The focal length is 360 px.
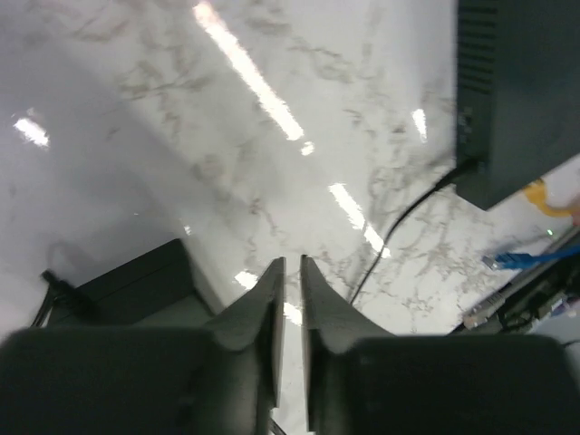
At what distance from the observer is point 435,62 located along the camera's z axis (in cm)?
16.9

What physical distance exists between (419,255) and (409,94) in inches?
4.55

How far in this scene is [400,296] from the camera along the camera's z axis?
10.27 inches

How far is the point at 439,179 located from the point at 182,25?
162 millimetres

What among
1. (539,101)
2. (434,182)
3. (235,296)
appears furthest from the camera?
(434,182)

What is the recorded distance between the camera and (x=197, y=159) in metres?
0.14

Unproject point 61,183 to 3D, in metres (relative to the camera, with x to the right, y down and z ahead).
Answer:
(-0.085, -0.013, 0.127)

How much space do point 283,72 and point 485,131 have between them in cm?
10.8

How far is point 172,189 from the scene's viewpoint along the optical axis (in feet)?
0.48

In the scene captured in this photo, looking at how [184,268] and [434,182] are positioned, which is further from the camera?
[434,182]

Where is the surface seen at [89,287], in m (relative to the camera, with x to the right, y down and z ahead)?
(-0.086, 0.029, 0.147)

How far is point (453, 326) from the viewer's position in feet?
1.07

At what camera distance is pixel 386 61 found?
0.518ft

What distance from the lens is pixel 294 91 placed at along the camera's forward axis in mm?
147

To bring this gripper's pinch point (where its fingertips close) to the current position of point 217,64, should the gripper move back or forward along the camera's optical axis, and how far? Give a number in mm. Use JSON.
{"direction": "back", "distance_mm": 20}

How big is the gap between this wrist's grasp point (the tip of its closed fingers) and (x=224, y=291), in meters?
0.05

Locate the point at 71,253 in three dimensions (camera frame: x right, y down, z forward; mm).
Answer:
(-90, 14, 141)

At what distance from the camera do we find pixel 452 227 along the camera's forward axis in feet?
0.81

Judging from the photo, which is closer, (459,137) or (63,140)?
(63,140)

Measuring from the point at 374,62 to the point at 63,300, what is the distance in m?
0.16

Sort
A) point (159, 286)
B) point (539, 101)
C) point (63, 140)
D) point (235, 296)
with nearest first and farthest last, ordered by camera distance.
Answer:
point (235, 296)
point (63, 140)
point (159, 286)
point (539, 101)

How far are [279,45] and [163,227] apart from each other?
88mm

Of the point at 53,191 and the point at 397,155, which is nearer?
the point at 53,191

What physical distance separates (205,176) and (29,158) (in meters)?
0.06

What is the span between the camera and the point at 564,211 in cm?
30.2

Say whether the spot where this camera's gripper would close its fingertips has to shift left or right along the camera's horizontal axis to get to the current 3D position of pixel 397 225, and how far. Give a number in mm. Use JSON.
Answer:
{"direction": "right", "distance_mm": 63}

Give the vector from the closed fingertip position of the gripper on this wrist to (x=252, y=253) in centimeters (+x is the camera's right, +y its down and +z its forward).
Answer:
(-2.0, -0.1, 3.1)
